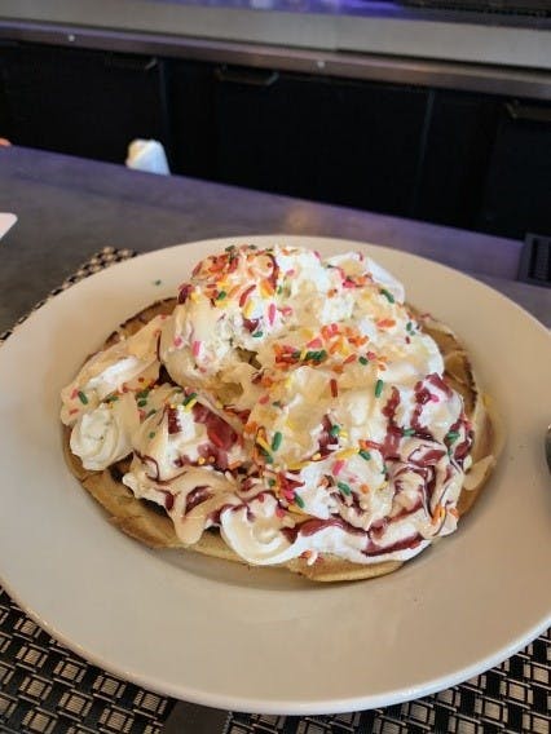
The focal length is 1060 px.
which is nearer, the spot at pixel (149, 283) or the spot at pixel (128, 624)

the spot at pixel (128, 624)

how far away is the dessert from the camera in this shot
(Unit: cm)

about 44.7 centimetres

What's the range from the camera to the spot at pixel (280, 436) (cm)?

about 43.9 centimetres

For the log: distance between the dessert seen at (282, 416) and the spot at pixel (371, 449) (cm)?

about 4.0 centimetres

